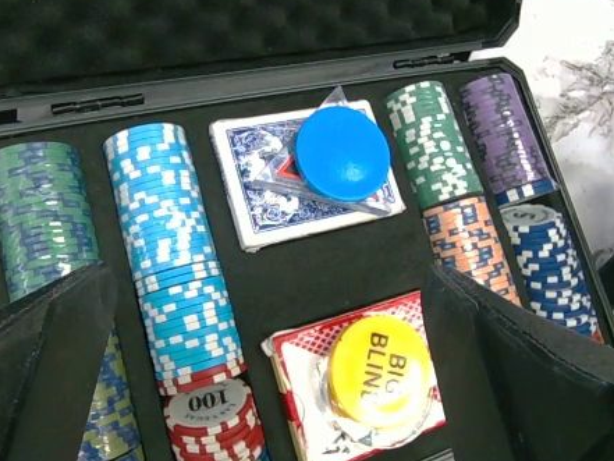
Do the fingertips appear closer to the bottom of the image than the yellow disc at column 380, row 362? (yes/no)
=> No.
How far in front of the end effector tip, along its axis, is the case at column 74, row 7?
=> 0.159 m.
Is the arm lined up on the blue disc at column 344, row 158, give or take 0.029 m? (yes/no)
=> No.
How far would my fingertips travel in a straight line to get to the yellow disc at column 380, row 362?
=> 0.120 m.
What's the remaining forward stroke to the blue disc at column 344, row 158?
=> 0.111 m.
